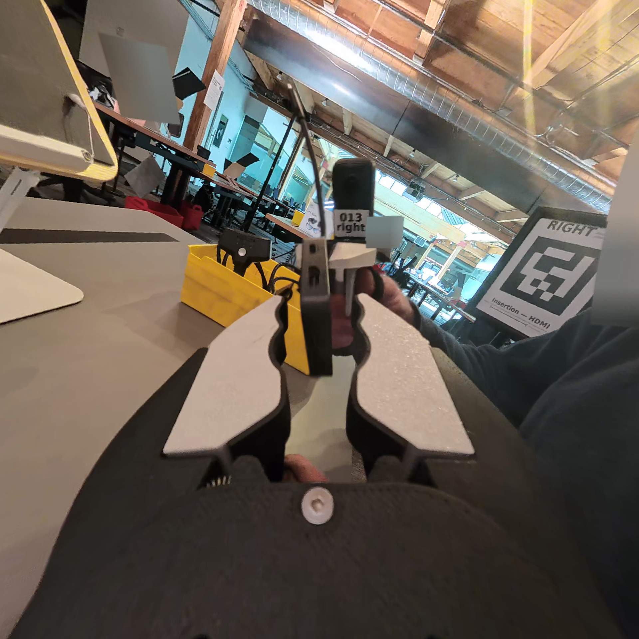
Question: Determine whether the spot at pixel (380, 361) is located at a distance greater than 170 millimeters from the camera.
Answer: No

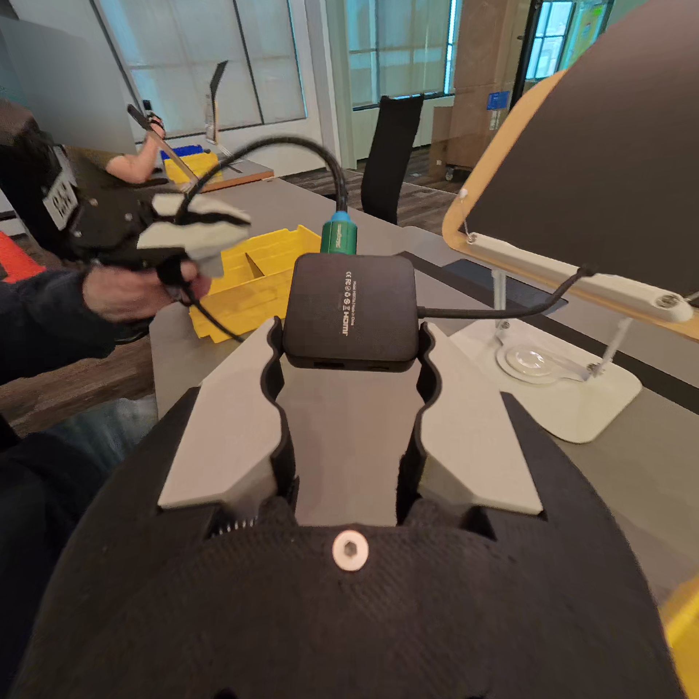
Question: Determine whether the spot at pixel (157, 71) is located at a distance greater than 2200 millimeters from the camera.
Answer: Yes

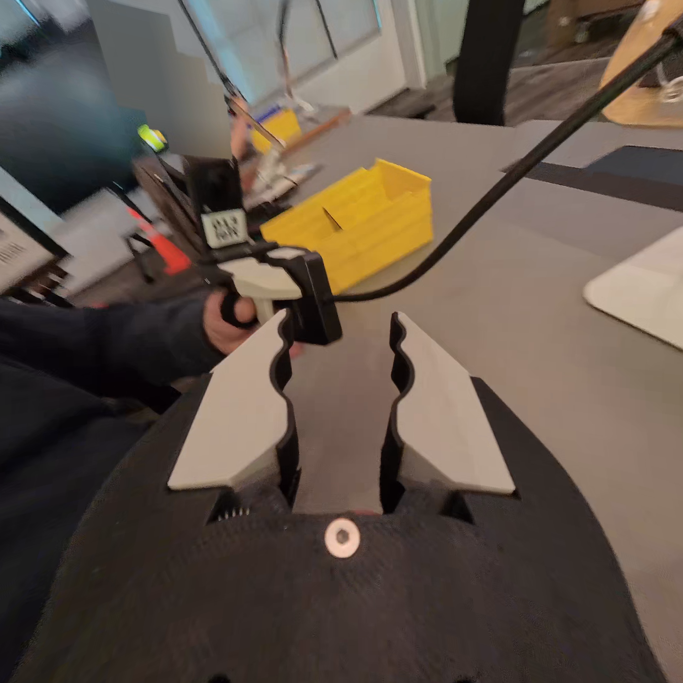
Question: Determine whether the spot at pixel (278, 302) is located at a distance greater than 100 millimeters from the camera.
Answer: Yes

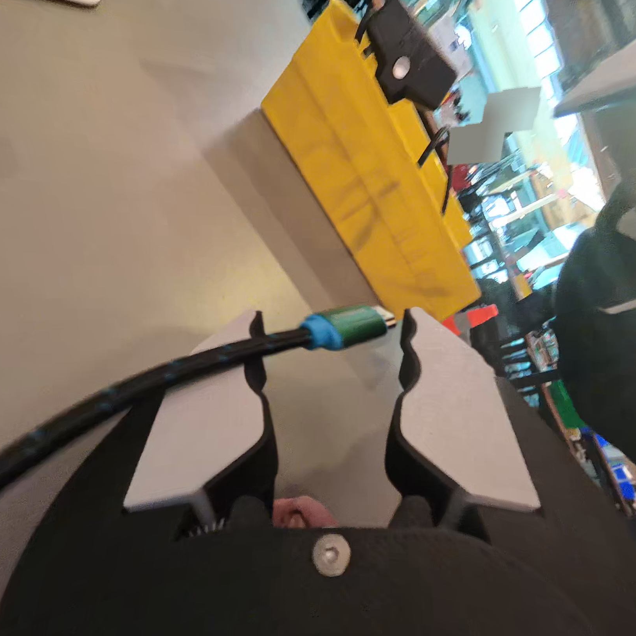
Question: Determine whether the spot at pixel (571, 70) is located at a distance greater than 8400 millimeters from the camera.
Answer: No

